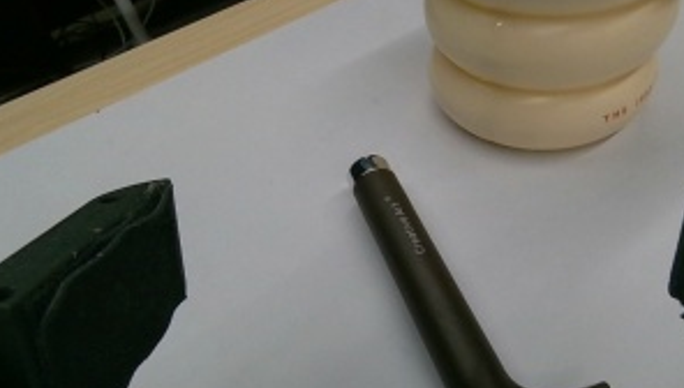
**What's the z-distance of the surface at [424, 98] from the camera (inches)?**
The camera is 10 in from the surface at [424, 98].

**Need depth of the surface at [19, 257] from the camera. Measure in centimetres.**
It's about 7 cm away.

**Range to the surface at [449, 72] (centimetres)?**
It's about 22 cm away.

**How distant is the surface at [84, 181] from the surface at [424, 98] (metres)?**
Straight line: 0.17 m.

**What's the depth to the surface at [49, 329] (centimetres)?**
Close to 6 cm.

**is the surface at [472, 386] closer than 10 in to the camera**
Yes.

